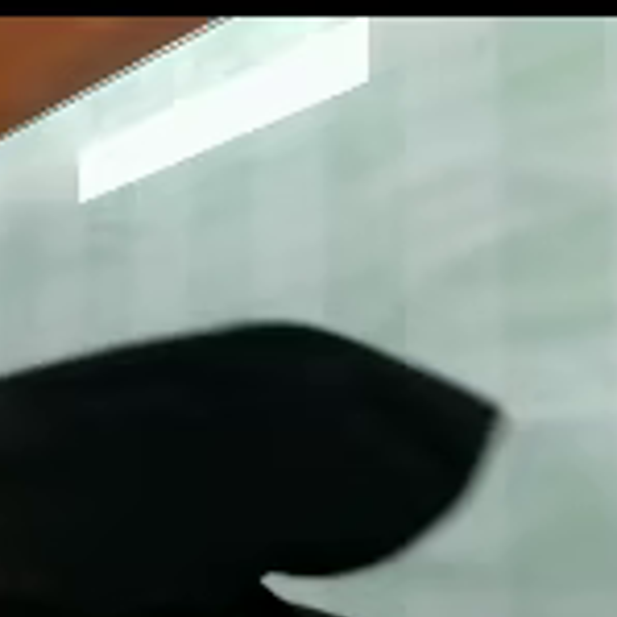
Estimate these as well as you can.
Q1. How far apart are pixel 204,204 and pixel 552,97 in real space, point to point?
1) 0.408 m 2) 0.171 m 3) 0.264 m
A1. 2

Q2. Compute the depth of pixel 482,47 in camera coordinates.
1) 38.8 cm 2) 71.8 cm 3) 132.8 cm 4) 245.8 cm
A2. 1

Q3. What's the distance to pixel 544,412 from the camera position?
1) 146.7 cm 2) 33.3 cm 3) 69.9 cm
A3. 2

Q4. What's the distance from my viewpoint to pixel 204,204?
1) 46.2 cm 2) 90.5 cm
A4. 1

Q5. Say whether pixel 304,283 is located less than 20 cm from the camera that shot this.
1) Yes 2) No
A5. 2

